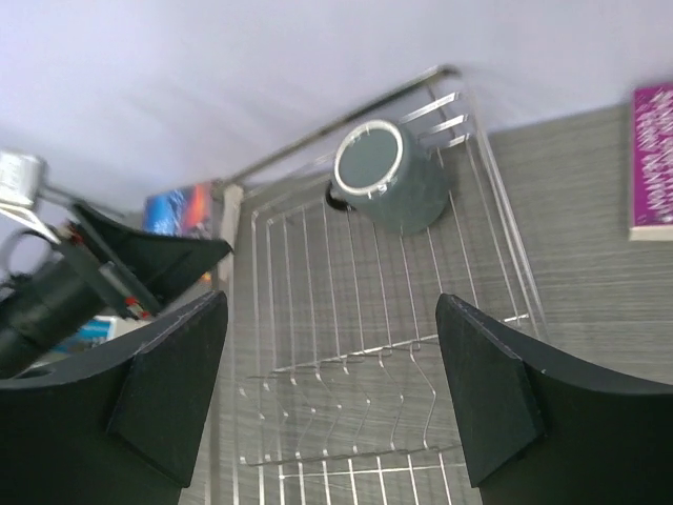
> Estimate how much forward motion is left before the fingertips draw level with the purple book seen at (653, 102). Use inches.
approx. 9.1 in
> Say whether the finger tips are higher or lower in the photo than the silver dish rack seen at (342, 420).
higher
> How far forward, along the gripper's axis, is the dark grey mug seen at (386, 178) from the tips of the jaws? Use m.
approx. 0.191 m
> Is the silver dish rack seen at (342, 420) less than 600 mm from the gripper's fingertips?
yes
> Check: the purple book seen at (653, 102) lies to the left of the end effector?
no
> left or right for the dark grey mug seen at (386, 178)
right
